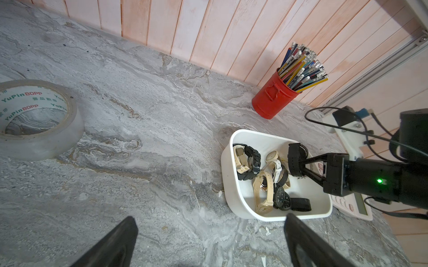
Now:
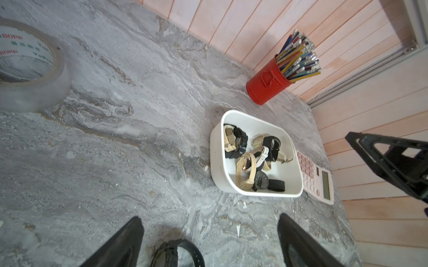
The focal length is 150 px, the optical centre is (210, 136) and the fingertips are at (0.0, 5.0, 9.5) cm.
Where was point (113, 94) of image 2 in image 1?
[122, 130]
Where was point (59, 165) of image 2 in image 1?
[72, 208]
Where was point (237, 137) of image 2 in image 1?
[249, 157]
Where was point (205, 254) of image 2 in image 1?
out of view
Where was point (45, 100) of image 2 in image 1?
[60, 146]
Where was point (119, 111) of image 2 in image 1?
[128, 146]
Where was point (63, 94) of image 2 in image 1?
[77, 137]
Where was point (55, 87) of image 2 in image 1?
[69, 132]
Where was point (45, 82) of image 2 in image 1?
[60, 129]
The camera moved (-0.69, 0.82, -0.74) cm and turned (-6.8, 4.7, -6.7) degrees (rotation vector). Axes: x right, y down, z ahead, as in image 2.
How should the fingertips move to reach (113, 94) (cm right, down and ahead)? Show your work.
Same point in image 1: (122, 130)
Lens distortion: small
Corrected for the turn = (122, 130) rotated by (6.8, -4.7, 6.7) degrees = (105, 99)
Disparity in x = 105 - 113 = -8 px, too small to triangulate
Depth ≈ 26.2 cm
Right of the camera ≈ -17.0 cm
Down from the camera ≈ -7.0 cm
Offset = (right, down, depth) - fingertips = (-17.0, -7.0, 26.2) - (0.0, 5.0, 9.5) = (-17.0, -12.0, 16.7) cm
Would closing now pinch that exact spot? no
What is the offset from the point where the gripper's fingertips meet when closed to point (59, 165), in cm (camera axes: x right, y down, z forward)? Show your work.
Same point in image 1: (72, 208)
Lens distortion: small
Corrected for the turn = (72, 208) rotated by (6.8, -4.7, 6.7) degrees = (47, 175)
Disparity in x = 47 - 59 = -12 px
Pixels from centre = 47 - 210 = -163 px
Depth = (focal length · move right - pixels from centre · move ahead) / disparity = (150 · (-0.69) - (-163) · (-0.74)) / (-12) = (-103.5 - 120.62) / (-12) = -224.12 / (-12) = 18.7 cm
Right of the camera ≈ -18.8 cm
Down from the camera ≈ 3.3 cm
Offset = (right, down, depth) - fingertips = (-18.8, 3.3, 18.7) - (0.0, 5.0, 9.5) = (-18.8, -1.7, 9.2) cm
Would closing now pinch that exact spot? no
